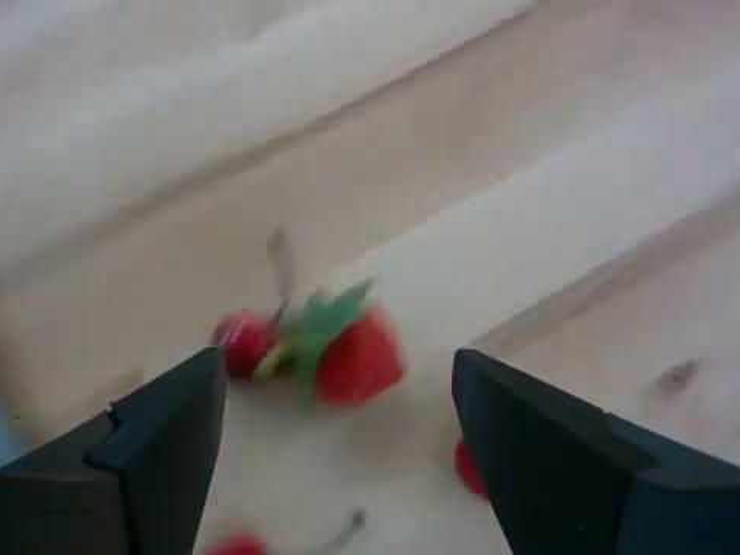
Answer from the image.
Query: In the camera's view, which way would the small red berry located at (241, 339) need to slide to line up with the strawberry located at (355, 358): left or right?
Result: right
Query: To find the small red berry located at (241, 339) in the image after spotting the strawberry located at (355, 358), should I look right or left?
Result: left
